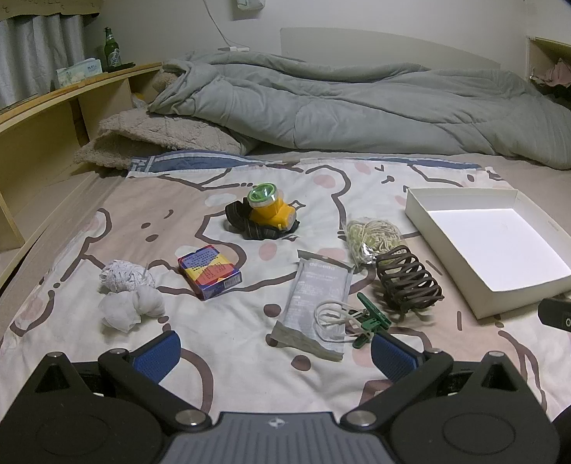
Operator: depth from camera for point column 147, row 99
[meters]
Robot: About 1.141 meters.
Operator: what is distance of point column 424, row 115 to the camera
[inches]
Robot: About 31.2 inches.
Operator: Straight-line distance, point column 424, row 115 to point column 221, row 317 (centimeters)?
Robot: About 84.5 centimeters.
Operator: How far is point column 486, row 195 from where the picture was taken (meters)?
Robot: About 0.506 meters.
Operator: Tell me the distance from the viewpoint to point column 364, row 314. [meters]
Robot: About 0.304 meters.
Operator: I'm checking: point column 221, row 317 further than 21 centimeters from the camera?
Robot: Yes.
